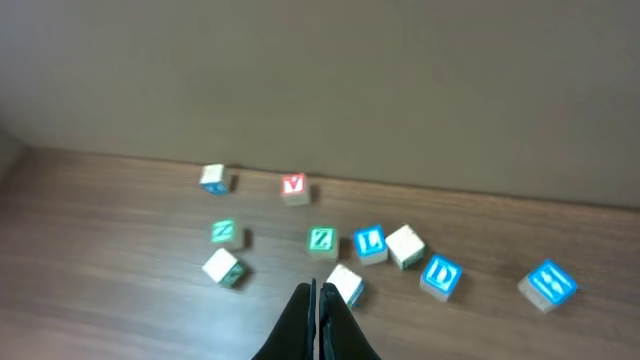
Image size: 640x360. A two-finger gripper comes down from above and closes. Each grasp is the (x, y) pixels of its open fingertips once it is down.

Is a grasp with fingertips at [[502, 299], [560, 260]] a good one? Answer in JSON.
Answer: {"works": true}

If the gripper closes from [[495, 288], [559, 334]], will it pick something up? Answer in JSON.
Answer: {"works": false, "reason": "slips"}

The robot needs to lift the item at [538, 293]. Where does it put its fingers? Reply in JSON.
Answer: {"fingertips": [[513, 267], [575, 313]]}

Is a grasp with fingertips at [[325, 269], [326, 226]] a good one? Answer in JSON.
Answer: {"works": true}

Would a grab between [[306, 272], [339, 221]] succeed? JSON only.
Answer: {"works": true}

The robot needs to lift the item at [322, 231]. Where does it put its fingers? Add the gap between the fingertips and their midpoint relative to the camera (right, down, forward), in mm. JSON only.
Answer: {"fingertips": [[304, 247], [348, 246]], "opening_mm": 53, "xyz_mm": [11, 81, 387]}

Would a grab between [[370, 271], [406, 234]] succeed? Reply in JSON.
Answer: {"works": false, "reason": "slips"}

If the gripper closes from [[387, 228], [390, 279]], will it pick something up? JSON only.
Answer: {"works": true}

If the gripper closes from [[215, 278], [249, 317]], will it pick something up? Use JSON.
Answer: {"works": false, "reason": "finger_hits_object"}

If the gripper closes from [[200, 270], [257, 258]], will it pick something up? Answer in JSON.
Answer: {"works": true}

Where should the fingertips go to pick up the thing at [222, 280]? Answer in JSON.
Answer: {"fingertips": [[214, 289], [247, 258]]}

